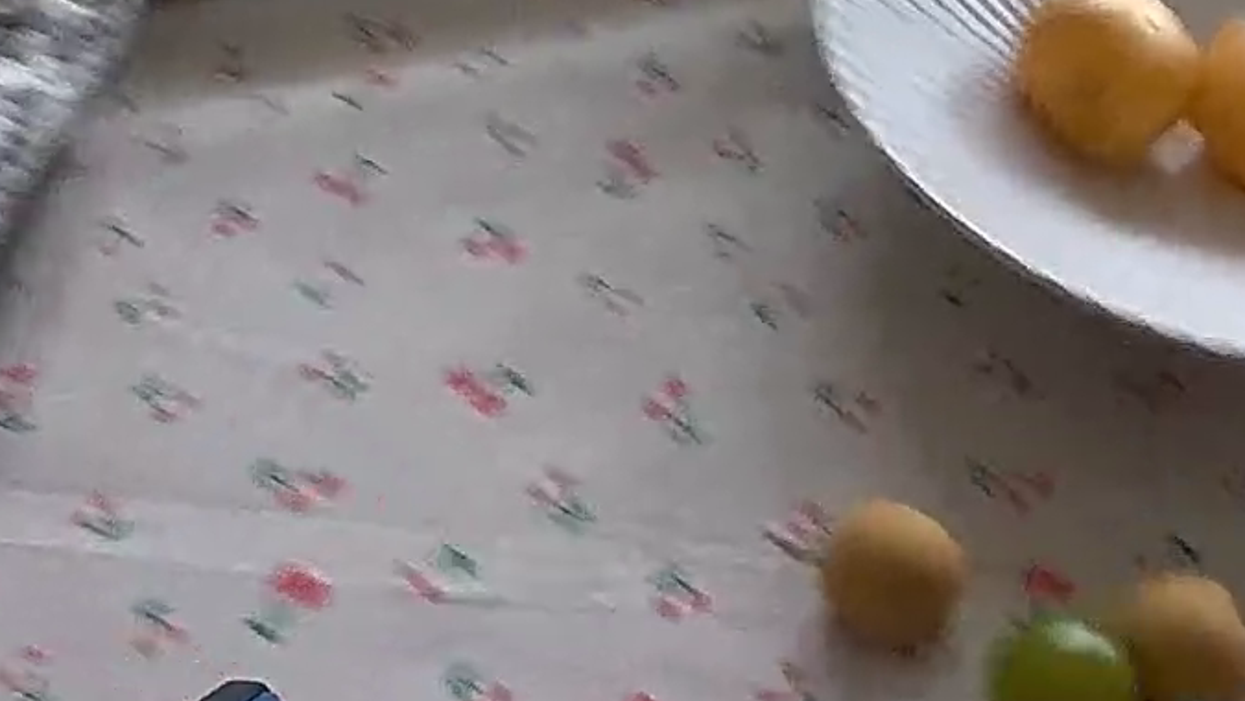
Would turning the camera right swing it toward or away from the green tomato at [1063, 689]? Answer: Toward.
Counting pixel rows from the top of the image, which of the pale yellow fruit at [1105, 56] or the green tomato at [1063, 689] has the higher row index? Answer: The green tomato.
